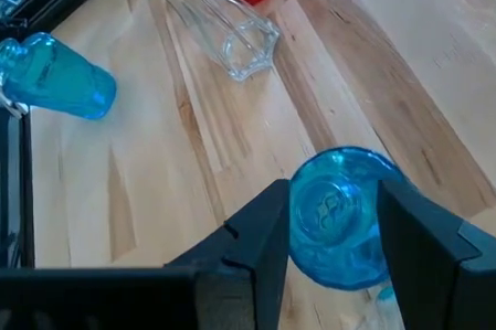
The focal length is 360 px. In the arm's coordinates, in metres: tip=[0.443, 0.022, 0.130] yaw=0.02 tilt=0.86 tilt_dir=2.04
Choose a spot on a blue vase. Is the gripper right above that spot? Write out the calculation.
Blue vase: pixel (52, 81)
Spot straight below the gripper: (417, 237)
Error right in the image ≈ -0.298 m
Error up in the image ≈ 0.145 m
Image right, in the arm's axes = (cos(yaw), sin(yaw)) = (cos(0.02), sin(0.02)) = (1.000, 0.020)
Image up, in the arm's axes = (-sin(yaw), cos(yaw)) = (-0.020, 1.000)
Move = error right × image right + error up × image up = -0.298 × (1.000, 0.020) + 0.145 × (-0.020, 1.000) = (-0.301, 0.139) m
Target = tip + move = (0.443, 0.022) + (-0.301, 0.139) = (0.142, 0.161) m
Length of the move = √((-0.301)² + 0.139²) = 0.332 m
Lined up (within 0.02 m)? 0.332 ≥ 0.02, so no
